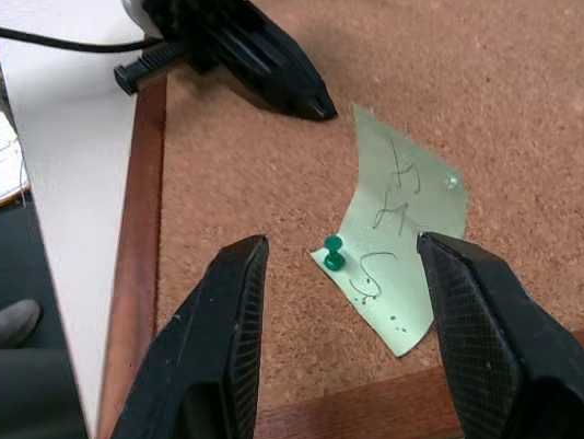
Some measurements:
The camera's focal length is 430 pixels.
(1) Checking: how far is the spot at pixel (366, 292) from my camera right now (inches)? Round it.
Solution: 6
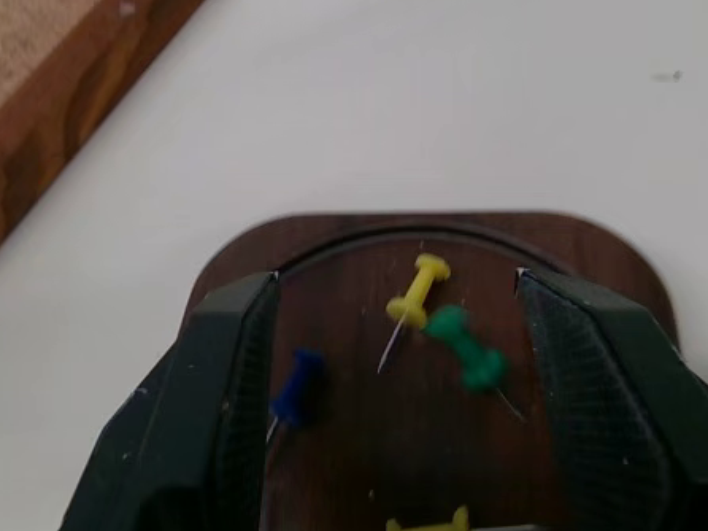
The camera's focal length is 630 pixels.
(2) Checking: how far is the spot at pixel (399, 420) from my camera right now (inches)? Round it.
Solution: 4
